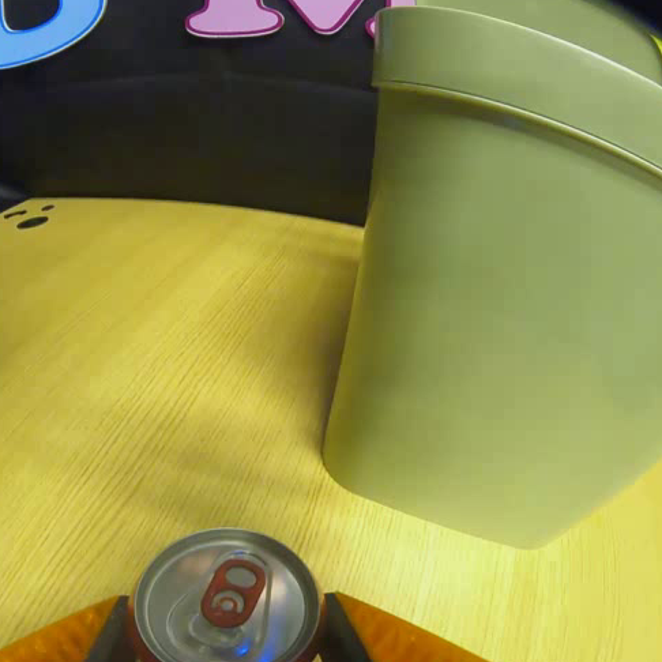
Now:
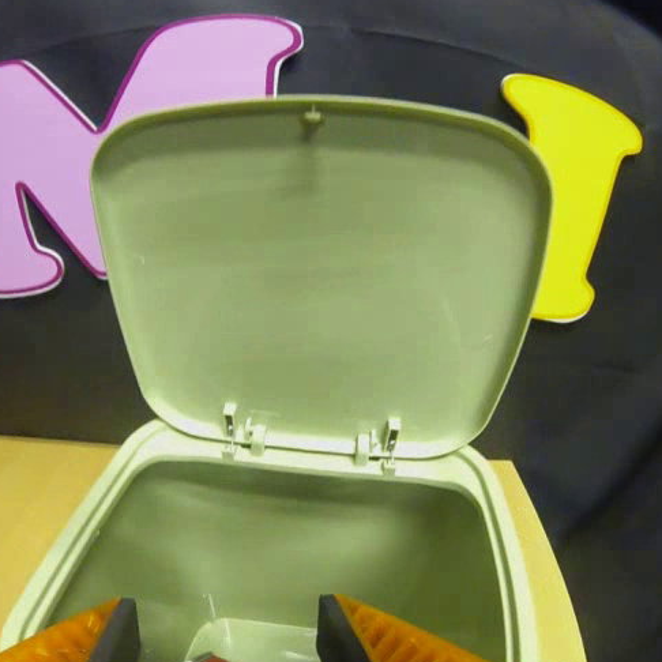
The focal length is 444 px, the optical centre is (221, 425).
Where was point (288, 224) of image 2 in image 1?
out of view
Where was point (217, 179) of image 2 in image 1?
out of view
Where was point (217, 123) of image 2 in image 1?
out of view
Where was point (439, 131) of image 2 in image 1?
out of view
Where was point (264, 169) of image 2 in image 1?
out of view
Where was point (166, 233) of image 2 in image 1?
out of view
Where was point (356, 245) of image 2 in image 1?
out of view
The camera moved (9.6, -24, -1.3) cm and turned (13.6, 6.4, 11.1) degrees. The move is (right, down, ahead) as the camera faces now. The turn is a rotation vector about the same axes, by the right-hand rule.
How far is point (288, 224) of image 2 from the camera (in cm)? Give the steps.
Same point in image 1: out of view, so can't triangulate
Estimated depth ~ 15.7 cm
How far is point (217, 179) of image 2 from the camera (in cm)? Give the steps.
Same point in image 1: out of view, so can't triangulate
Estimated depth ~ 14.8 cm
